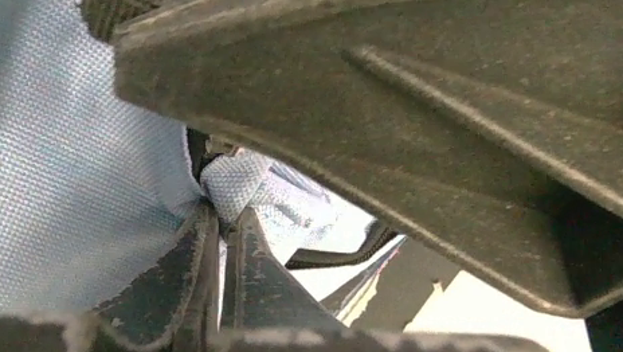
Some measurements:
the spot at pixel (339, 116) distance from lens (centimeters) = 8.6
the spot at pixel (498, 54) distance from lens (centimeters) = 7.5
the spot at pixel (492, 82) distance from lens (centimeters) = 7.9
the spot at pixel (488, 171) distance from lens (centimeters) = 9.3
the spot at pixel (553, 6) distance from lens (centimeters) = 6.9
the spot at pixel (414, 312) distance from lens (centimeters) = 39.8
